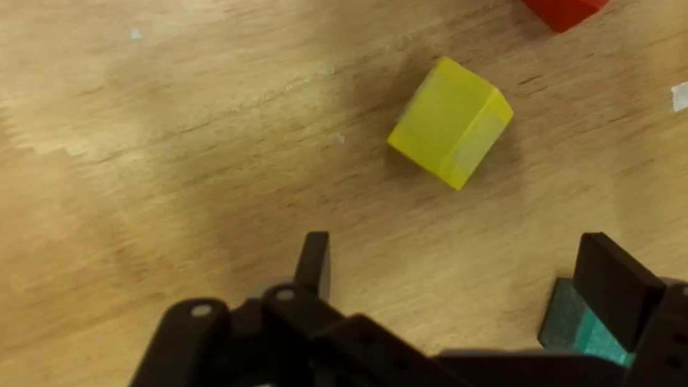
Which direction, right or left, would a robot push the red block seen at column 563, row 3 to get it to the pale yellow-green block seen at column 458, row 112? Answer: Left
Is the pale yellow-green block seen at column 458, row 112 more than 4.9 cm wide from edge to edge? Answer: No
